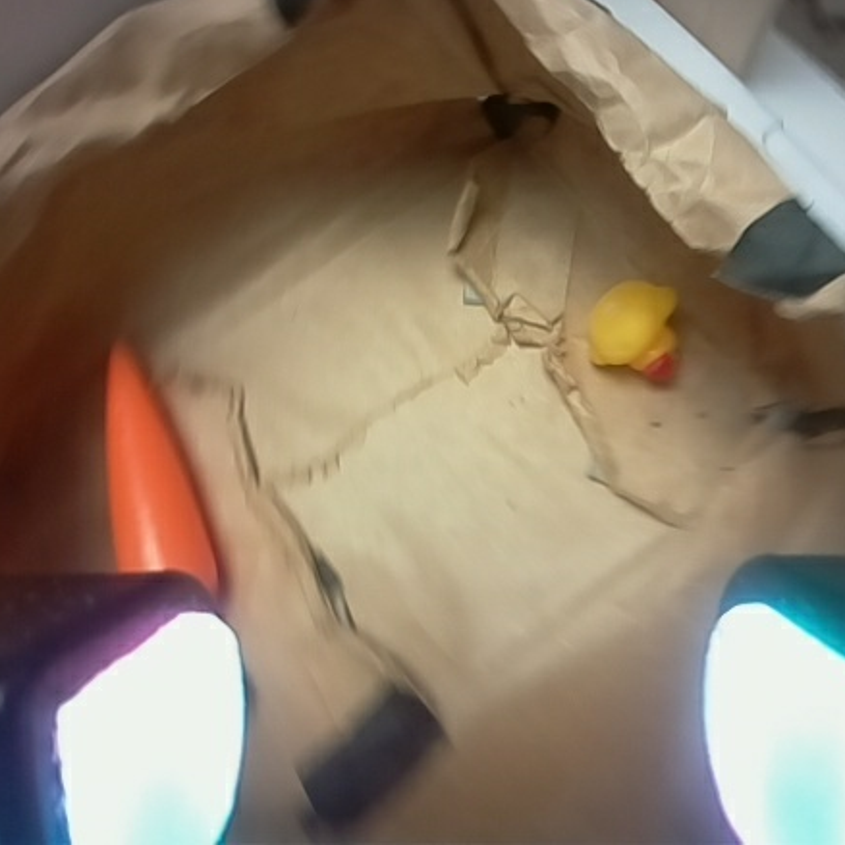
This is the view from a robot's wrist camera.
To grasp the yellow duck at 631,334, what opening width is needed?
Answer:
27 millimeters
